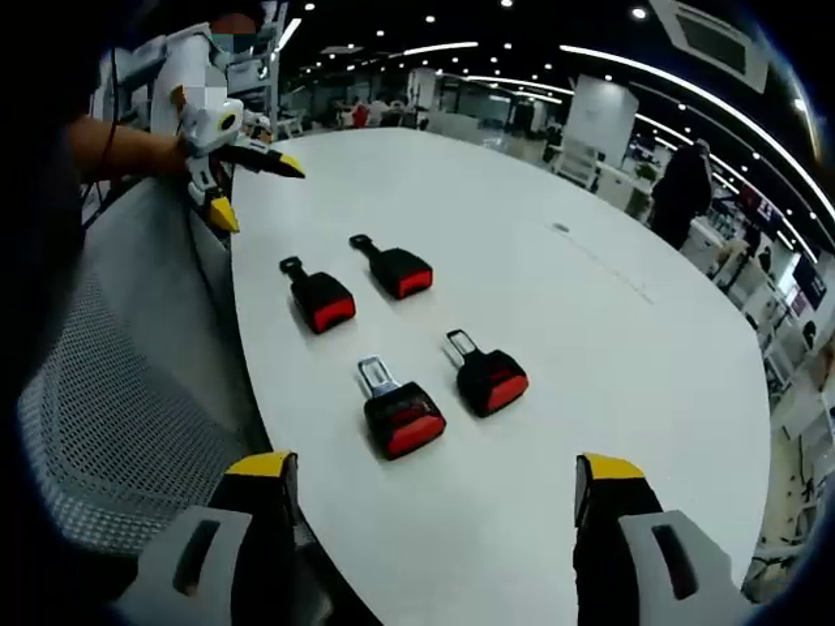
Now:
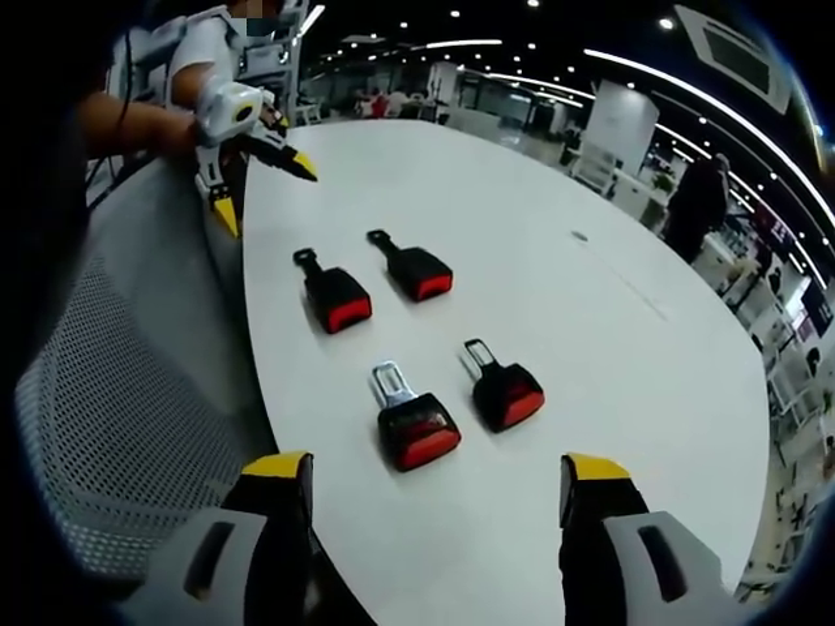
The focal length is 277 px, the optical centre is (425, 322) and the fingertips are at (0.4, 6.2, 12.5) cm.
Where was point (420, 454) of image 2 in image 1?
[407, 441]
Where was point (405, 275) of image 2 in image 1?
[386, 275]
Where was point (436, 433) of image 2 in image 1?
[420, 419]
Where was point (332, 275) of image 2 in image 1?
[316, 279]
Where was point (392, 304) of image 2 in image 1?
[375, 302]
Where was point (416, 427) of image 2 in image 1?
[401, 415]
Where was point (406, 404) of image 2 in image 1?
[390, 394]
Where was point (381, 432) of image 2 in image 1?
[368, 422]
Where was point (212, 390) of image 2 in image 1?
[206, 395]
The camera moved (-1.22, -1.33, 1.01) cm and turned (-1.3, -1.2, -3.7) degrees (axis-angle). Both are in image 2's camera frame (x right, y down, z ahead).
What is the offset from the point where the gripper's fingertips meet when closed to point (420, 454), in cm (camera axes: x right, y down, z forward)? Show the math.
In image 1: (407, 441)
Lens distortion: too large to triangulate
Depth ≈ 18.1 cm
Right of the camera ≈ -0.3 cm
Down from the camera ≈ 9.4 cm
From the fingertips = (right, down, depth) - fingertips = (-0.3, 9.4, 18.1) - (0.4, 6.2, 12.5) = (-0.7, 3.2, 5.6) cm
Between the fingers? no
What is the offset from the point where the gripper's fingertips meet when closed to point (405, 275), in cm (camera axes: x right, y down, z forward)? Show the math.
In image 1: (386, 275)
Lens distortion: small
Corrected for the turn = (386, 275) rotated by (1.3, 1.2, 3.7) degrees = (395, 266)
Parallax in x = 395 - 405 = -10 px
Pixels from centre = 395 - 425 = -30 px
Depth = (focal length · move right - pixels from centre · move ahead) / parallax = (277 · (-1.22) - (-30) · 1.01) / (-10) = (-337.94 - (-30.3)) / (-10) = -307.64 / (-10) = 30.8 cm
Right of the camera = (x - centre x) · depth / focal length = (405 - 425) · 30.8 / 277 = -2.2 cm
Down from the camera = (y - centre y) · depth / focal length = (275 - 322) · 30.8 / 277 = -5.2 cm
From the fingertips = (right, down, depth) - fingertips = (-2.2, -5.2, 30.8) - (0.4, 6.2, 12.5) = (-2.6, -11.4, 18.3) cm
Between the fingers? no
